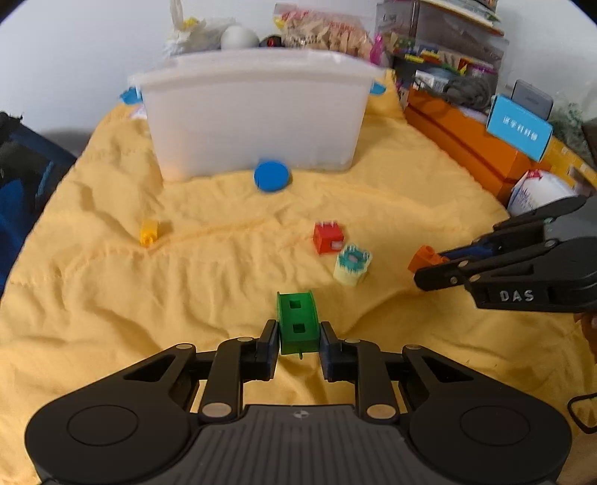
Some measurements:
Which of the blue disc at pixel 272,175 or the white plastic bin at pixel 220,112 could be photographed in full against the smaller backdrop? the blue disc
If a label said the white plastic bin at pixel 220,112 is longer than the blue disc, would the label be inaccurate? no
